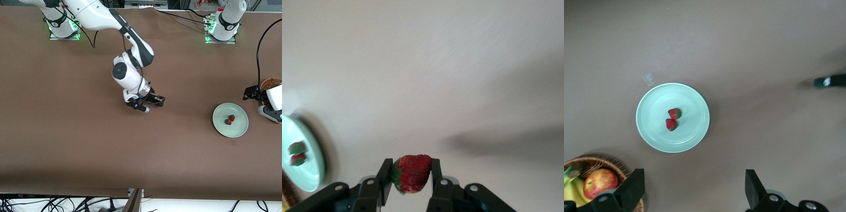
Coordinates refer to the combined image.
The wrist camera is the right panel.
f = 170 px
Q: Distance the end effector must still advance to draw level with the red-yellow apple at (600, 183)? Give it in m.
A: 0.252 m in the pointing direction.
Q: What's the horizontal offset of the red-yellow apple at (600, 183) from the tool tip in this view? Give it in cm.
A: 25.8 cm left.
